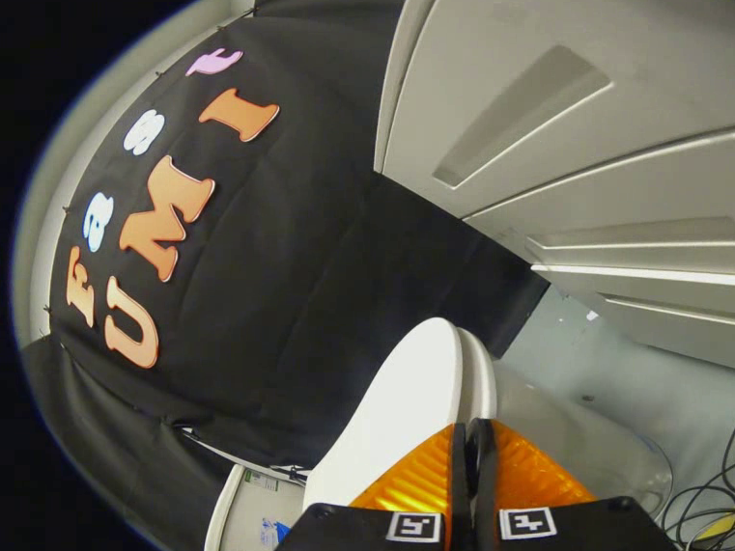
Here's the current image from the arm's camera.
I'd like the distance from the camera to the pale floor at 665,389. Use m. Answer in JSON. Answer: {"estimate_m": 0.258}
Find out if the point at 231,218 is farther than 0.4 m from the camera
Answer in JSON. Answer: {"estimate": true}
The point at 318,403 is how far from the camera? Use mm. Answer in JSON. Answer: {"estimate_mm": 1198}
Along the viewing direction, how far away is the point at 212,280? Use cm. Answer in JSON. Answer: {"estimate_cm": 96.2}
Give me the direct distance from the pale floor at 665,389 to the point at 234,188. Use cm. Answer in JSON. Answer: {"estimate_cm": 113.7}
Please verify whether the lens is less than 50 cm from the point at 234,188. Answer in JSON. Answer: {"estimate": false}
